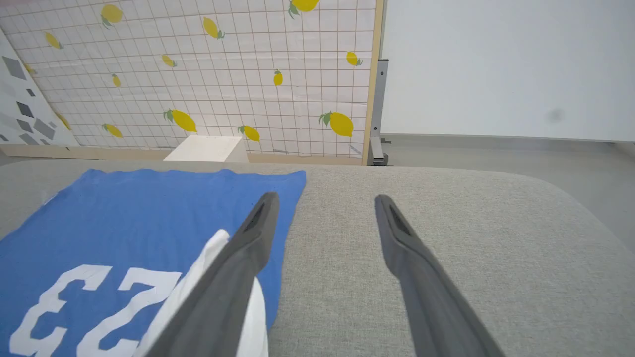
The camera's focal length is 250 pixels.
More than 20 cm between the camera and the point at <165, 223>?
Yes.
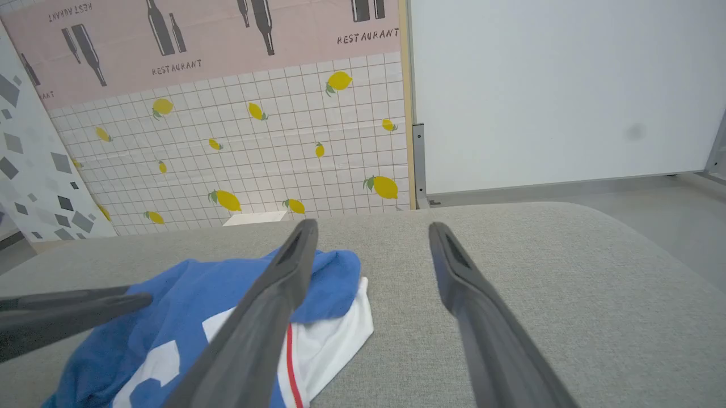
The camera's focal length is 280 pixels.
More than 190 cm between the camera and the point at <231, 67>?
No.
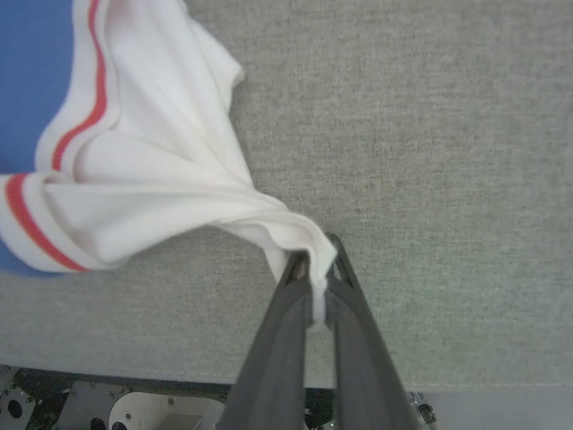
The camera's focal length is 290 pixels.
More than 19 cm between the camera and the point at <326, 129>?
No.
